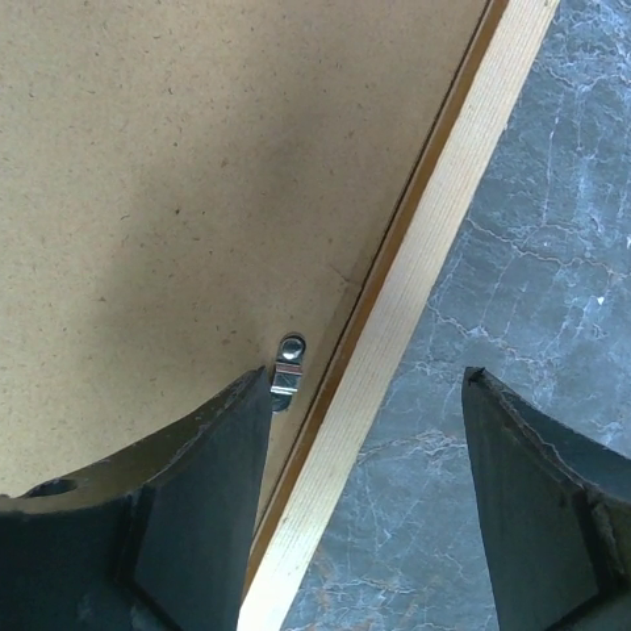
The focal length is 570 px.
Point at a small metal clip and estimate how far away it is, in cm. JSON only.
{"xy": [291, 349], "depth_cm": 15.7}
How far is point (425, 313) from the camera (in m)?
0.184
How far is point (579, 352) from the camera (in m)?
0.216
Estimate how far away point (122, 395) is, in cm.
14.2
